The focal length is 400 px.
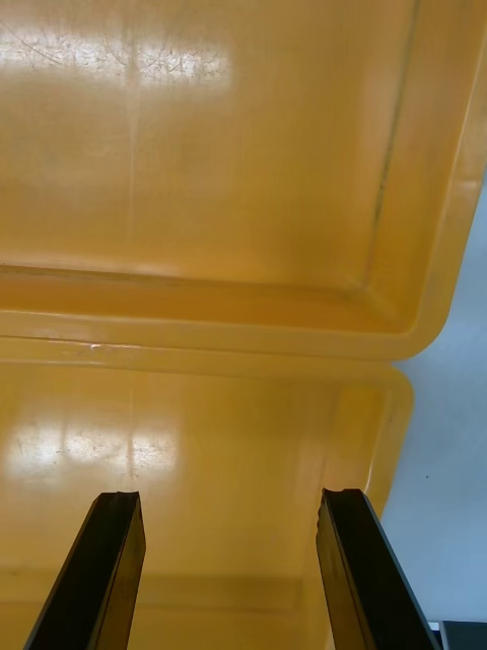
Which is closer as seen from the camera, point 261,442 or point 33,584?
point 261,442

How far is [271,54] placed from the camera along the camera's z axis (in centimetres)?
21.8

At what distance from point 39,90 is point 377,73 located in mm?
190

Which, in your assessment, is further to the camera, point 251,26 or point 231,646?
point 231,646

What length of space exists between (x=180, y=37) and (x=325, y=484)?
315 mm

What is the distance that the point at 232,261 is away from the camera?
256 mm

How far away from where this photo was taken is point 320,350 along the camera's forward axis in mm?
207

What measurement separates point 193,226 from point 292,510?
0.783 ft

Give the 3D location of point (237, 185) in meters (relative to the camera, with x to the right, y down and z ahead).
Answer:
(0.002, -0.078, 0.240)

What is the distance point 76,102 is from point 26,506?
299 millimetres

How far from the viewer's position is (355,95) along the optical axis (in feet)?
0.740

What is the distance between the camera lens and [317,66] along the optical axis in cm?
22.0

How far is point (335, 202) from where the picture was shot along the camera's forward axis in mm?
245

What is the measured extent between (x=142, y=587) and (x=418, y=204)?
37.5 cm

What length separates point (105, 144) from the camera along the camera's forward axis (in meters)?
0.231

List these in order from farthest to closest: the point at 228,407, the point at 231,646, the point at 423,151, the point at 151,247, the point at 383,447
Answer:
the point at 231,646 > the point at 228,407 > the point at 151,247 > the point at 383,447 > the point at 423,151

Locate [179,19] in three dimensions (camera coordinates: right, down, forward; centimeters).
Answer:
(-2.9, -15.8, 21.1)

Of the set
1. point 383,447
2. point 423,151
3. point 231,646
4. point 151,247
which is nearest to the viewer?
point 423,151

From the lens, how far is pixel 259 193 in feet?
0.795

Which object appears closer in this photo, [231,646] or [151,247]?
[151,247]

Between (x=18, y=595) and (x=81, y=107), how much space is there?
40.1 centimetres

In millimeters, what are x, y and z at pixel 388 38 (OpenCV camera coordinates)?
(85, -152, 216)

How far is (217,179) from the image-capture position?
0.239 m
